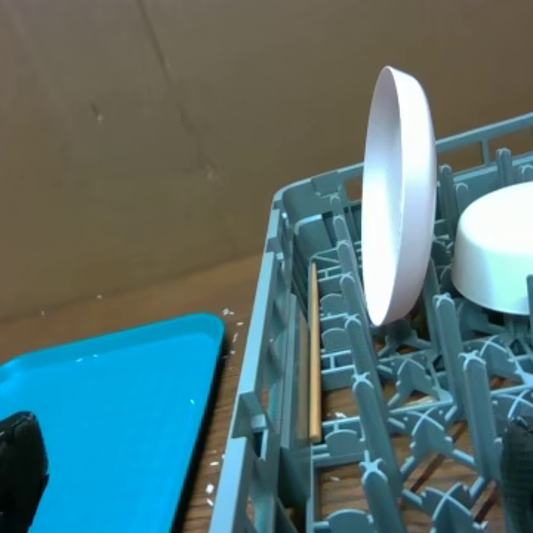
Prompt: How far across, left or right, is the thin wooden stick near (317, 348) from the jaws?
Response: Right: 4cm.

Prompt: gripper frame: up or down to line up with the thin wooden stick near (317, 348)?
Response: Down.

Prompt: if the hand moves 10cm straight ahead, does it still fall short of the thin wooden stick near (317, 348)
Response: Yes.

